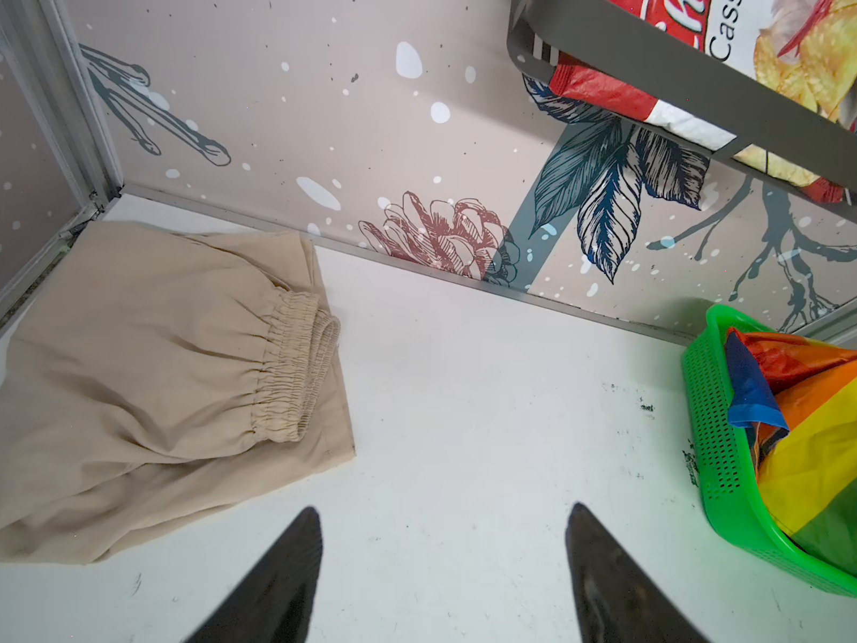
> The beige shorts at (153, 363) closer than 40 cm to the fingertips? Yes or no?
yes
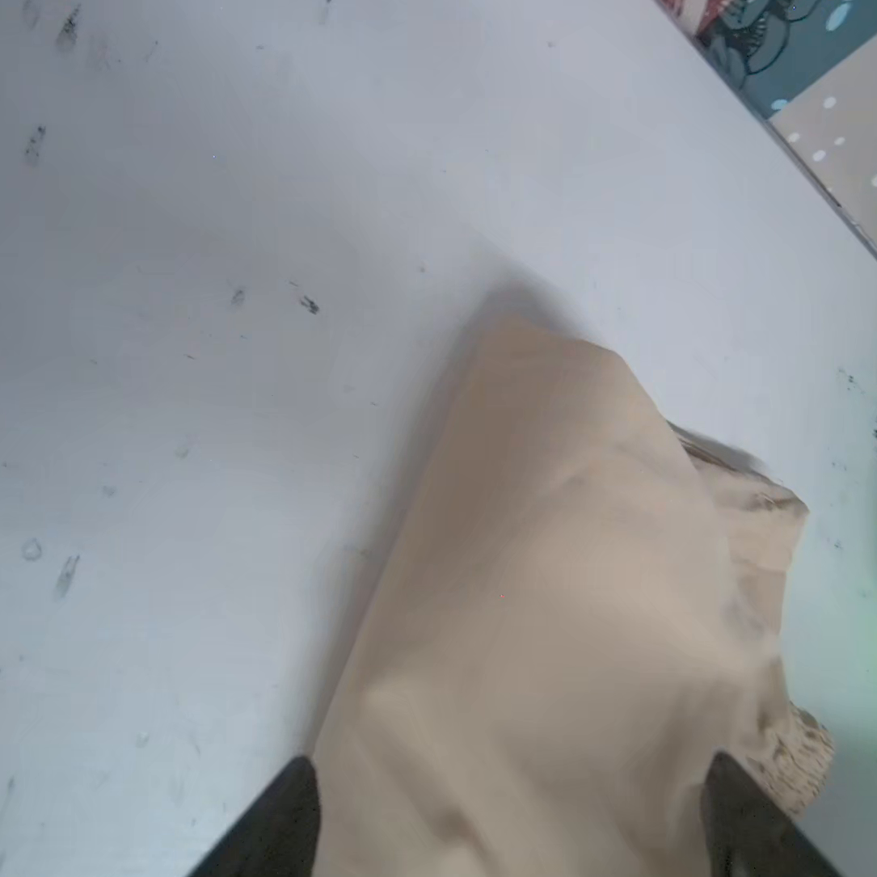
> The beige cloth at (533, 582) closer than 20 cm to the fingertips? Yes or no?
yes
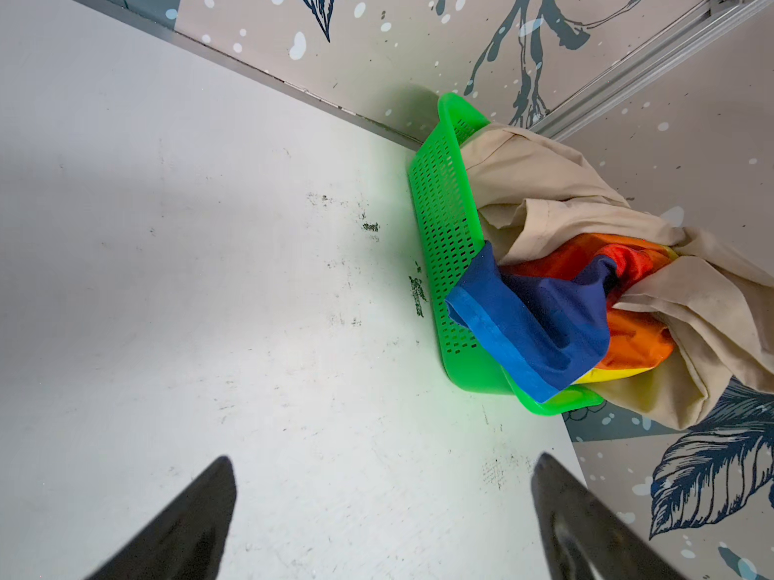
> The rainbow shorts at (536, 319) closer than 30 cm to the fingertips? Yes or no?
yes
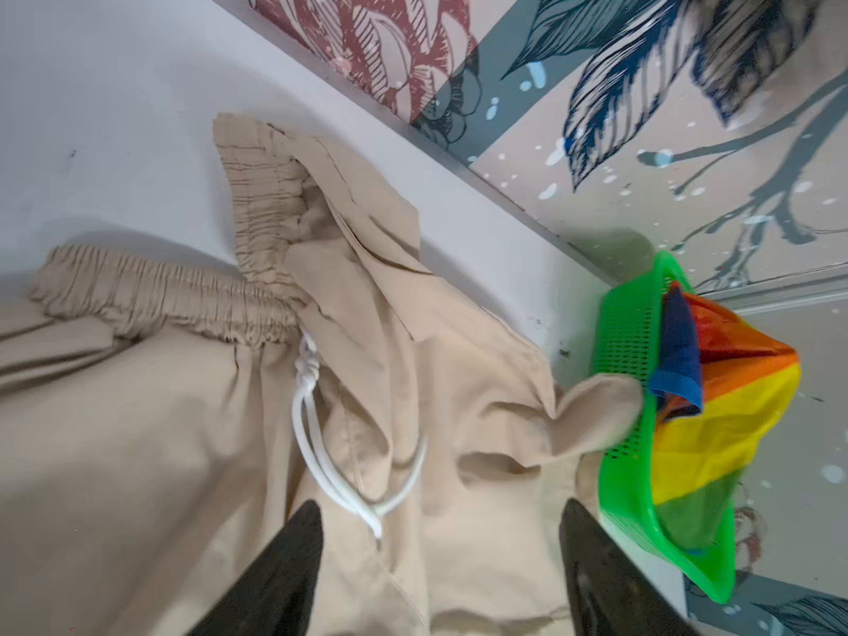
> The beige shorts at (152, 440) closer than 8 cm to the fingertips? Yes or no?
no
